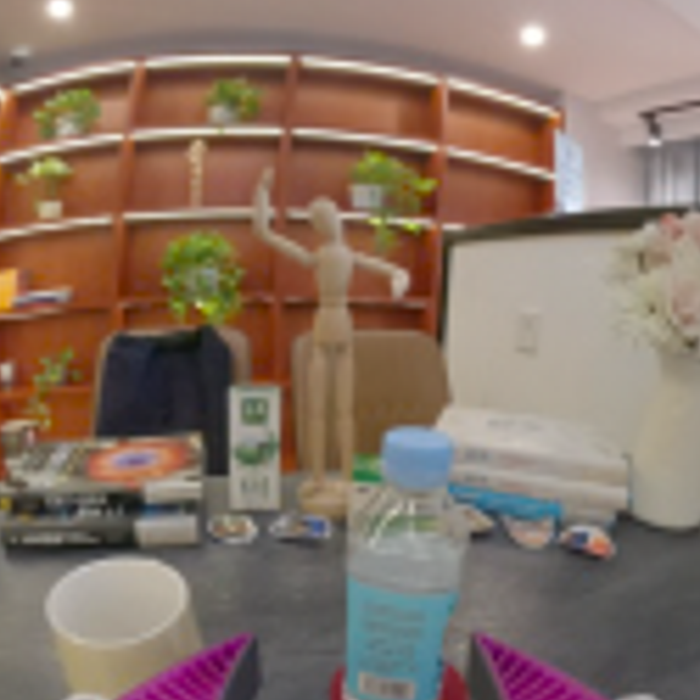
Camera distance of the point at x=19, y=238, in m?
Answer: About 2.148 m.
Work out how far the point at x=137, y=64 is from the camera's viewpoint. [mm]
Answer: I'd say 2001 mm.
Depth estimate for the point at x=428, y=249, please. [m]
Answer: Its depth is about 2.517 m.
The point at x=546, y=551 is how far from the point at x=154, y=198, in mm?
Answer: Roughly 2422 mm.
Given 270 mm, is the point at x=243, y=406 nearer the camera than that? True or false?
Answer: False.
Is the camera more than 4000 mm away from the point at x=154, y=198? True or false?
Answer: False.
